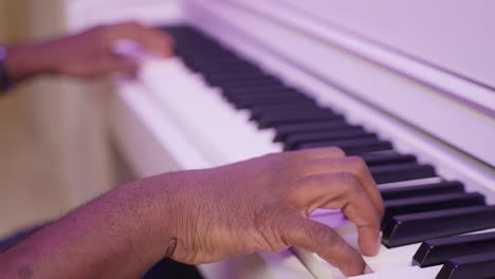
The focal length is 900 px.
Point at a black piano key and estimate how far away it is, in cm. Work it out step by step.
Position in the image: (429, 204)
Edges: (385, 210), (483, 197)
Apparent span = √((483 - 385)² + (210 - 197)²) = 99 px
Real span ≈ 7.3 cm
Depth = focal length · real span / apparent span = 900 · 7.3 / 99 = 66.4 cm
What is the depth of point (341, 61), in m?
0.829
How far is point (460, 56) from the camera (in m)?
0.685
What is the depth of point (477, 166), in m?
0.685
